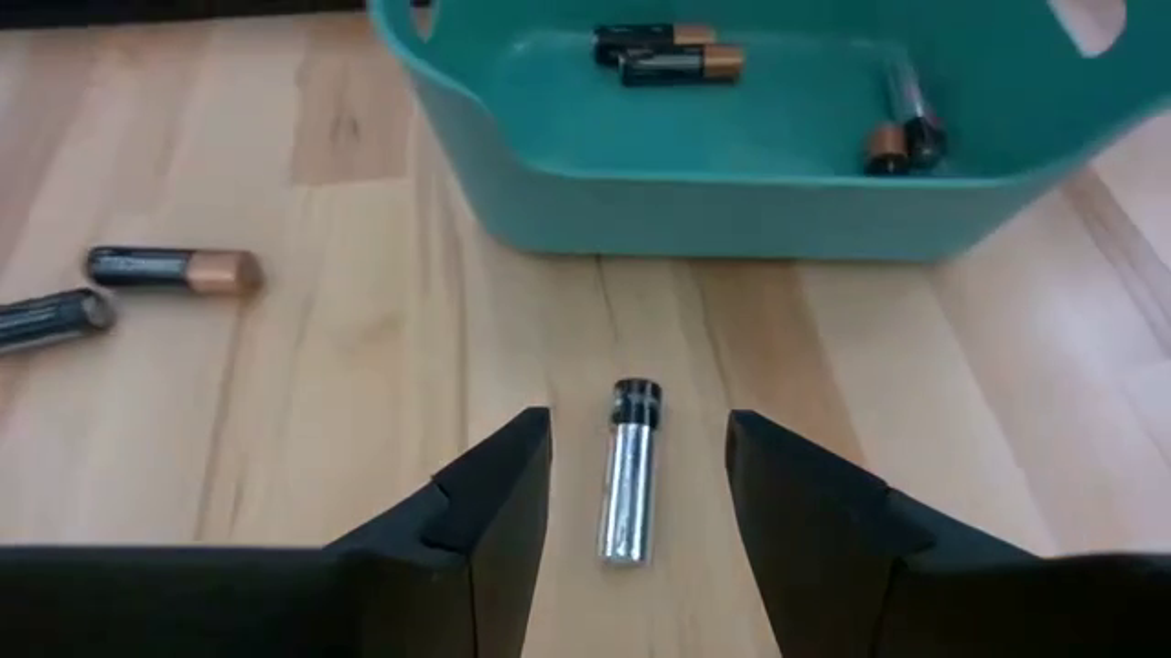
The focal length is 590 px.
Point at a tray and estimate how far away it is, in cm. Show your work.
Location: (734, 183)
Edges: (434, 130), (1126, 130)
Size in pixels = 1126 - 434 = 692 px
Actual size ≈ 16.6 cm
Depth = focal length × actual size / size in pixels = 590 × 16.6 / 692 = 14.2 cm
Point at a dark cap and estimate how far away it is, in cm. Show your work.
Location: (635, 403)
Edges: (613, 400), (660, 404)
Size in pixels = √((660 - 613)² + (404 - 400)²) = 47 px
Actual size ≈ 1.4 cm
Depth = focal length × actual size / size in pixels = 590 × 1.4 / 47 = 17.6 cm
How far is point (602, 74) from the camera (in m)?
0.24
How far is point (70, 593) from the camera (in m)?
0.04
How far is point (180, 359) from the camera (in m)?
0.18
